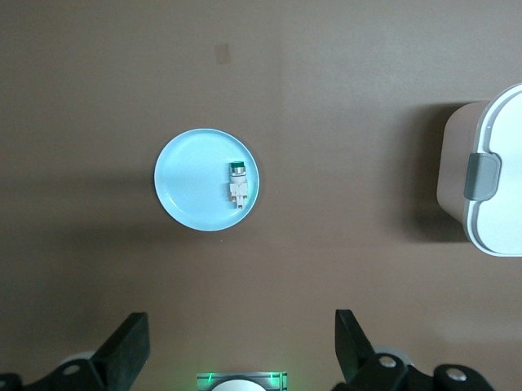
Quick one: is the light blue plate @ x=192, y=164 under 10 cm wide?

no

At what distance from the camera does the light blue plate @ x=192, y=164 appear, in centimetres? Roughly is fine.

56

